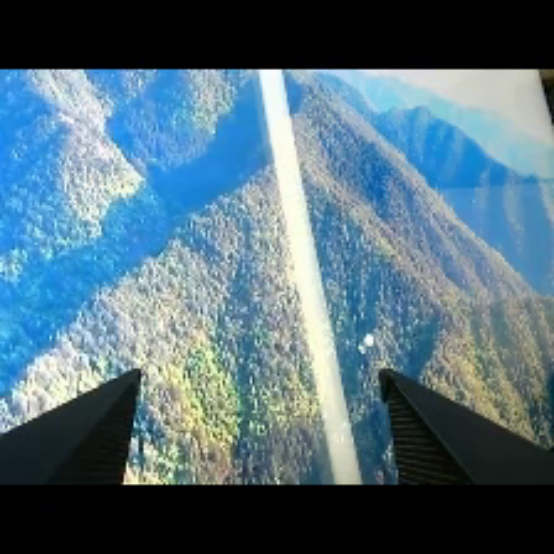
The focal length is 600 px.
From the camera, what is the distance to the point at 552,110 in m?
0.889
